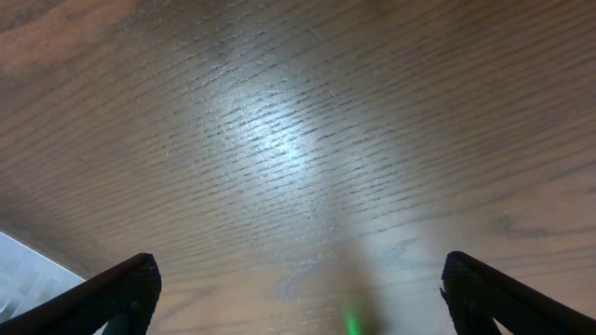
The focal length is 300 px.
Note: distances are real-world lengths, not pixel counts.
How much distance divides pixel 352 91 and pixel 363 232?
3.95 inches

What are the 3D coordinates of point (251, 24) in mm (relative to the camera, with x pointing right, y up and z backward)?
(-17, 57, -120)

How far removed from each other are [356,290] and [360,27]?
0.200 meters

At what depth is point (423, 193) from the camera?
0.176 meters

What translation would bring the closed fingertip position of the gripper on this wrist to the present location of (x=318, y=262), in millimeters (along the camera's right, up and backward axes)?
(17, -36, -125)

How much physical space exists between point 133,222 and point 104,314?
0.427 feet

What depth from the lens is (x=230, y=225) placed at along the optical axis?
0.195 m

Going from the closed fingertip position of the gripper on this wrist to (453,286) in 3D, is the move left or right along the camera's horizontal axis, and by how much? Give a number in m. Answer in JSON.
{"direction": "right", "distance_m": 0.047}

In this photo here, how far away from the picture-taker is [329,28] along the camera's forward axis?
0.396 feet

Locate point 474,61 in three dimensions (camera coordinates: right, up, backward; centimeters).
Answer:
(7.7, 4.5, -12.8)

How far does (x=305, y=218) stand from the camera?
190 millimetres

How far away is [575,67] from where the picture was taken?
0.129 metres

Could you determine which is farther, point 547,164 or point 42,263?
point 42,263

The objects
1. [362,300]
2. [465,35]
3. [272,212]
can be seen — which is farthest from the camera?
[362,300]

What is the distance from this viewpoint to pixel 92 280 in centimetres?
7.6

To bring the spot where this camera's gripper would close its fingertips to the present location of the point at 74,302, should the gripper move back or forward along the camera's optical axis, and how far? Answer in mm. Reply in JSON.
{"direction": "back", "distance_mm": 27}

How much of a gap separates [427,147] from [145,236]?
185 millimetres

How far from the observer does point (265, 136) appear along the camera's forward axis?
0.501 feet

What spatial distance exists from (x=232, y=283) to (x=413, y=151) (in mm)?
170

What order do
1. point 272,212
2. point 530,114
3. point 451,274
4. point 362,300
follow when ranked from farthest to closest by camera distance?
point 362,300
point 272,212
point 530,114
point 451,274

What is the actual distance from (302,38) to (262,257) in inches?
5.98

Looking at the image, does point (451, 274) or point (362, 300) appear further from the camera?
point (362, 300)

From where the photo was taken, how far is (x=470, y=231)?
19.7 centimetres

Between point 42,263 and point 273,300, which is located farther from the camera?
point 273,300

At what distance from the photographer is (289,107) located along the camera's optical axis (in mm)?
143

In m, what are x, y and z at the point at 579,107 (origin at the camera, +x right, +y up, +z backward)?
(0.134, 0.028, -0.141)

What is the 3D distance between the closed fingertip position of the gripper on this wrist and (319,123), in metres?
0.078
